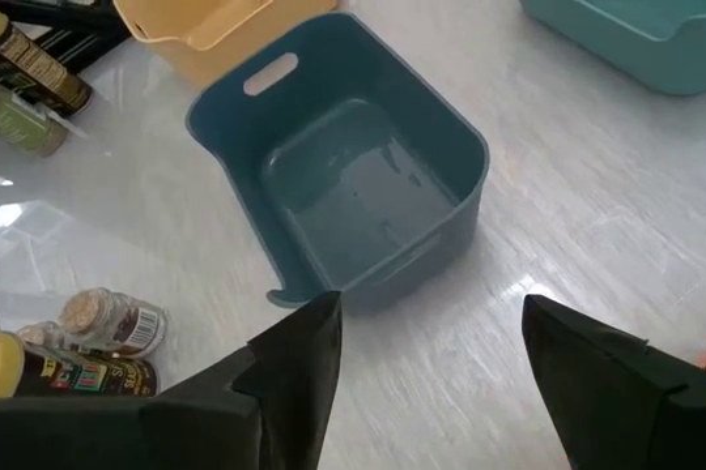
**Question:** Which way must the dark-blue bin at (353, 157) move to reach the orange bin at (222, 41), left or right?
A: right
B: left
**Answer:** B

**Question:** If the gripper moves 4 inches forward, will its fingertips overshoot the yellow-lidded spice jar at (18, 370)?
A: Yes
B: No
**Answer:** A

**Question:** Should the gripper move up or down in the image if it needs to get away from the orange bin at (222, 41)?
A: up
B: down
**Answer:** B

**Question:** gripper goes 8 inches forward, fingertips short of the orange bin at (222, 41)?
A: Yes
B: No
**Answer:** A

